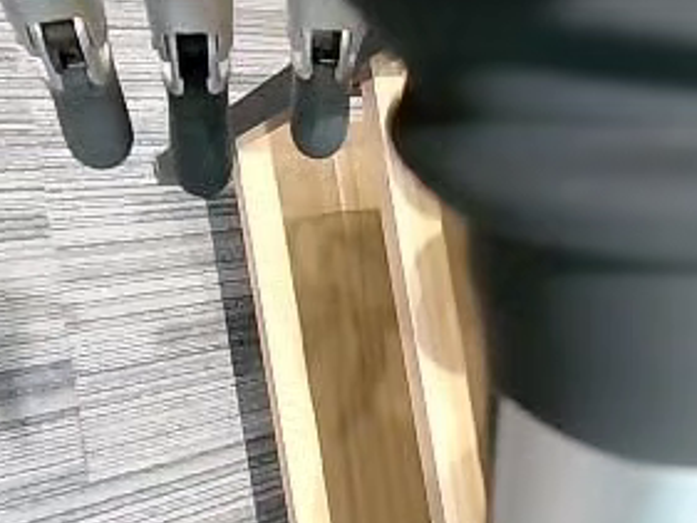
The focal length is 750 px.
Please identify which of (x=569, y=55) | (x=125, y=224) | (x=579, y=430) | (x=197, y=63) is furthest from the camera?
(x=125, y=224)

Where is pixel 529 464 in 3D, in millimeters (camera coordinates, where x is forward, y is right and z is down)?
(81, 19, 21)

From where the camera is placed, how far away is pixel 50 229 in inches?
22.07

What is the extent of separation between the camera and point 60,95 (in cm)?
13.3

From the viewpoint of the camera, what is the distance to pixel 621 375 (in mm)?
69

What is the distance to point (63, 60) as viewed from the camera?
0.12 m

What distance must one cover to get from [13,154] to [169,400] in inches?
9.11

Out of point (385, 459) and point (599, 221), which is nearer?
point (599, 221)

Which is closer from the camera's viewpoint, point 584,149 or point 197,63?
point 584,149

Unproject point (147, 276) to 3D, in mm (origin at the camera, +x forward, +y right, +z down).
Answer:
(603, -167, 12)

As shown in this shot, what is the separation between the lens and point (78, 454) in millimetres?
555

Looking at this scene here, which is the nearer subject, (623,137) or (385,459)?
(623,137)

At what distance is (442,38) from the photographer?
0.06m

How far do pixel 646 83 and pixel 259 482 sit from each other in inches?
24.83

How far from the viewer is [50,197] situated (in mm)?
563

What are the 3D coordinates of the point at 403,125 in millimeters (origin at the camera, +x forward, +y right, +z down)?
(67, 5, -12)

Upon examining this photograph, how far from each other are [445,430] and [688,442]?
13.60 inches

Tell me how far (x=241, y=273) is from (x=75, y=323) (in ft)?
0.50

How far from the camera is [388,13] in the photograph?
65 mm

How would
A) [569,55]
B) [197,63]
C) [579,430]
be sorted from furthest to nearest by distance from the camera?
[197,63] > [579,430] > [569,55]

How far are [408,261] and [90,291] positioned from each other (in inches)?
11.26

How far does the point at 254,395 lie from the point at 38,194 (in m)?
0.25

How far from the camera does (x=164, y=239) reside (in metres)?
0.62
